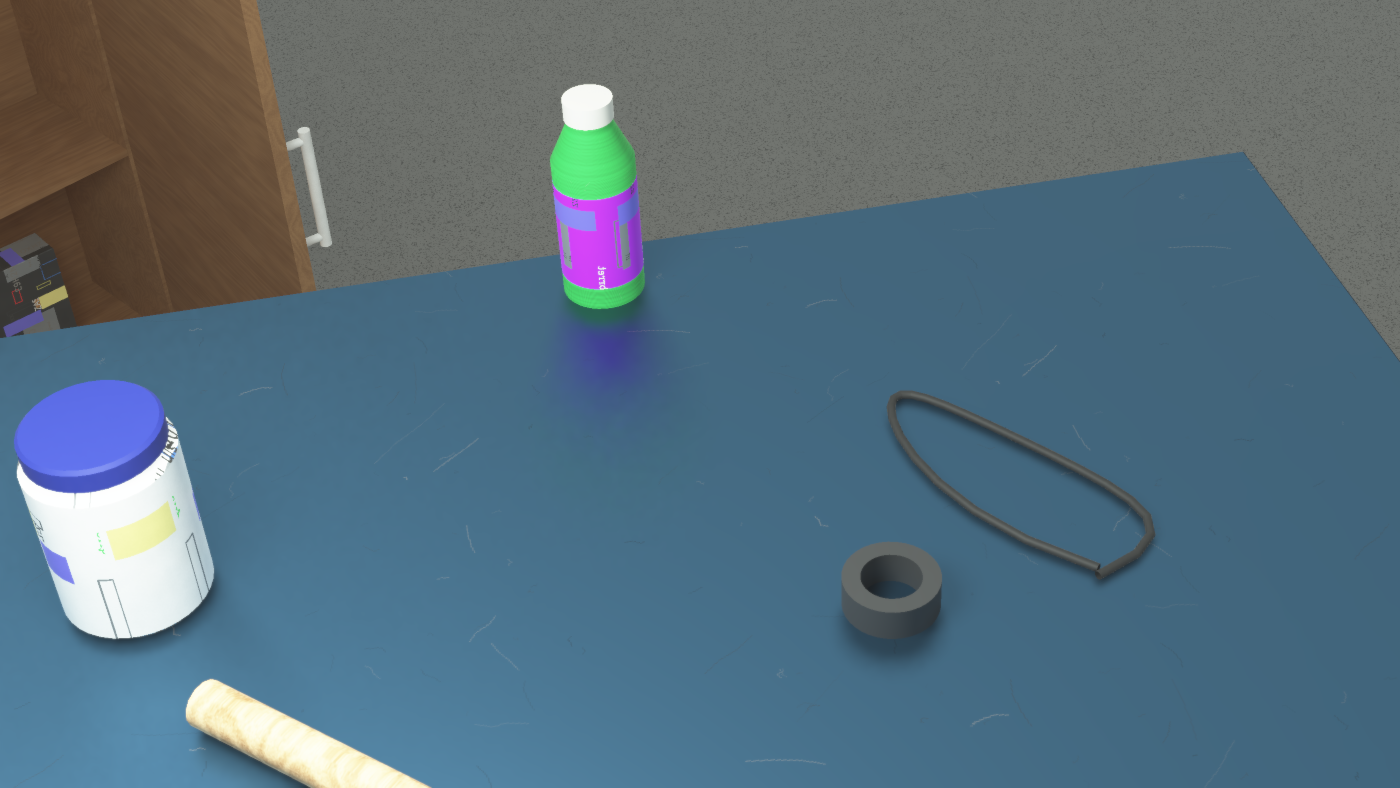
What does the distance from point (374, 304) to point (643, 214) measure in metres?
1.690

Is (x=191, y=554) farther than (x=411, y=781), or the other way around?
(x=191, y=554)

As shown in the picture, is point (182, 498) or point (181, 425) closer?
point (182, 498)

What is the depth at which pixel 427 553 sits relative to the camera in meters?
1.097

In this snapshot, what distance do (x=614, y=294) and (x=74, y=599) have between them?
380 millimetres

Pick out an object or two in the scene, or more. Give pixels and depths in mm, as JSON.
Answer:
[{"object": "bottle", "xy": [596, 203], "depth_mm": 1209}]

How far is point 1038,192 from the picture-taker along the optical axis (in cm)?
133.5

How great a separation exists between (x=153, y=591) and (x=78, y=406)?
0.101 meters

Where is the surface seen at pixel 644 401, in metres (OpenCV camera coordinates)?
(-0.032, 0.004, 1.188)

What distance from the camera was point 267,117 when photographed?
1.753 m

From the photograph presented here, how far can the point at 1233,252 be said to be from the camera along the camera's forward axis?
4.179 feet

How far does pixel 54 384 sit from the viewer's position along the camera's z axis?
1226mm

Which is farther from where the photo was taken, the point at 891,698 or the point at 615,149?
the point at 615,149

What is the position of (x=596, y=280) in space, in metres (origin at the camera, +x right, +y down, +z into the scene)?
(-0.063, -0.069, 1.245)

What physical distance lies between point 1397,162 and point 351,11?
1.709 metres

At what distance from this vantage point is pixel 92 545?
3.308ft

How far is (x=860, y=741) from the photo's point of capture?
0.982m

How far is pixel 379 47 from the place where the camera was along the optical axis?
3354mm
